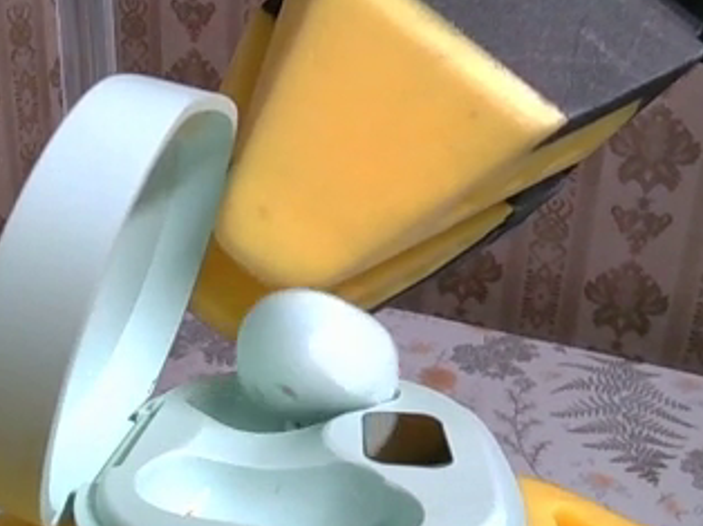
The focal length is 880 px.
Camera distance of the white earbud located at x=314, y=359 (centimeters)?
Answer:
Looks like 8.5 cm.
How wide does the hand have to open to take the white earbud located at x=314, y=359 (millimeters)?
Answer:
Approximately 16 mm.
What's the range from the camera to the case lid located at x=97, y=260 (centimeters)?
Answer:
Estimated at 6.1 cm.
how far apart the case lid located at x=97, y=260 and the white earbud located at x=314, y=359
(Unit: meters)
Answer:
Somewhere around 0.031 m.
